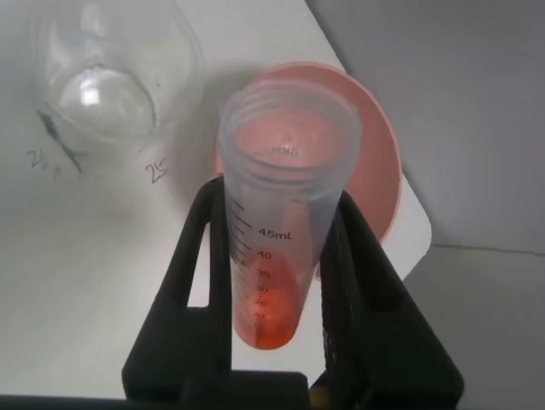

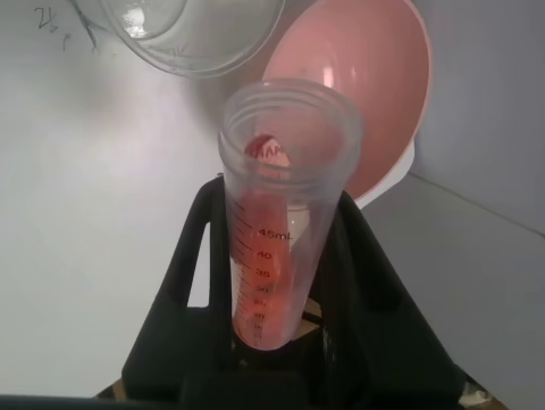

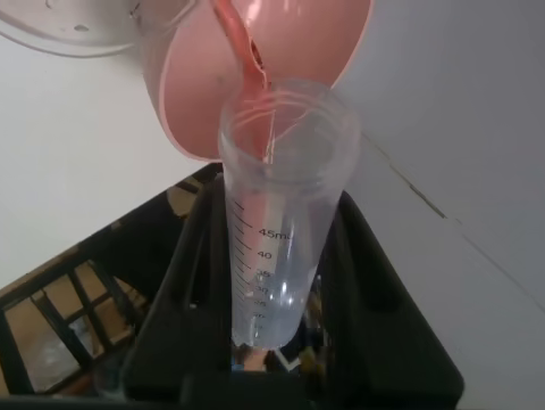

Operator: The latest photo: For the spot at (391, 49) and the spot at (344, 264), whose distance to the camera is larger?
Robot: the spot at (391, 49)
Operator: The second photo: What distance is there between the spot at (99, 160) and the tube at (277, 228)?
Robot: 19.3 centimeters
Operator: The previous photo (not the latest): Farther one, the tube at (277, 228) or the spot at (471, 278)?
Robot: the spot at (471, 278)
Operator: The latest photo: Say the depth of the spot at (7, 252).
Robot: 28.8 centimeters
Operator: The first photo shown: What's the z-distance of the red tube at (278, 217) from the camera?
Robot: 10.0 centimeters
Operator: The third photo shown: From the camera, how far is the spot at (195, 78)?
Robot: 25.8 centimeters
